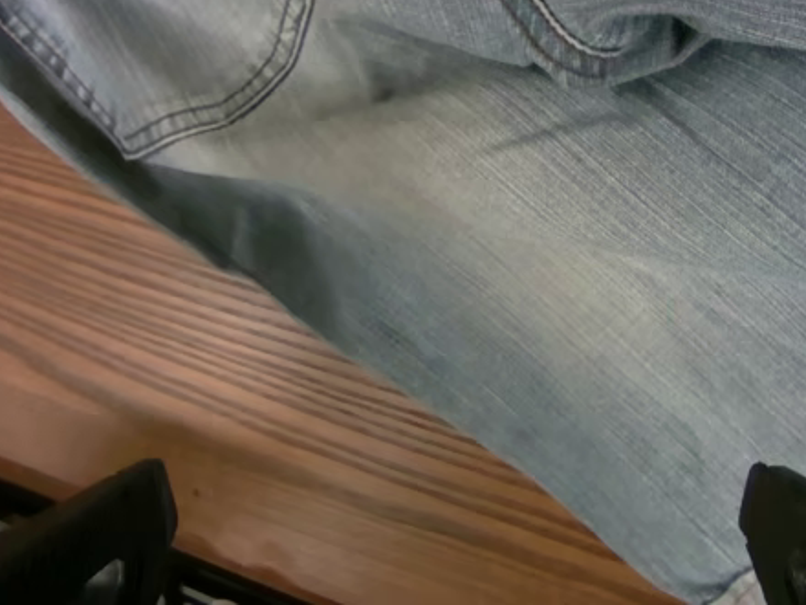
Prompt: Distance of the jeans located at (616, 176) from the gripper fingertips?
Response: 0.147 m

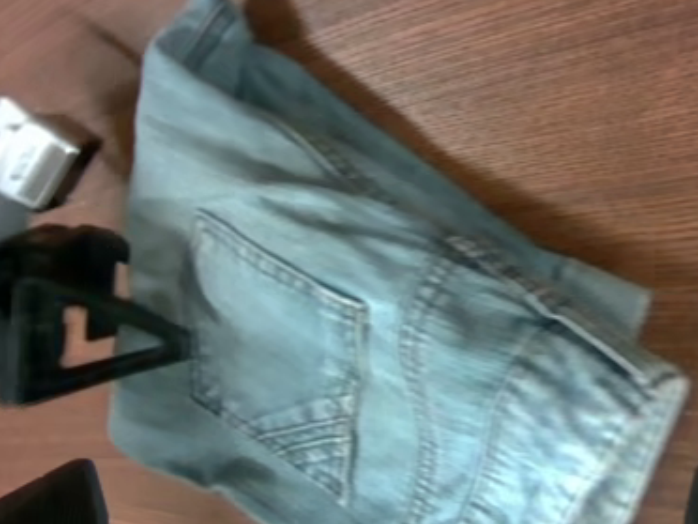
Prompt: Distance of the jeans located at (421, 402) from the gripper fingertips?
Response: 0.165 m

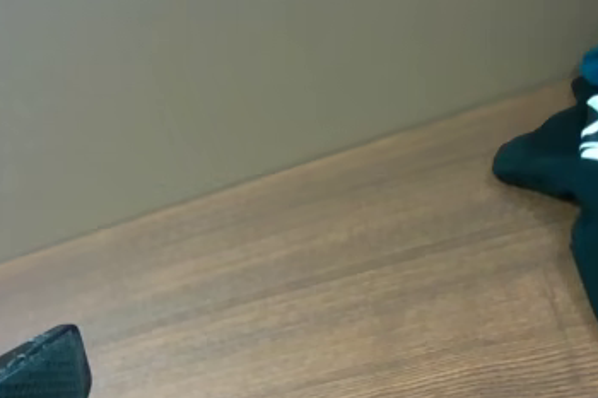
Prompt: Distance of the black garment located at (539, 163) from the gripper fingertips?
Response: 0.374 m

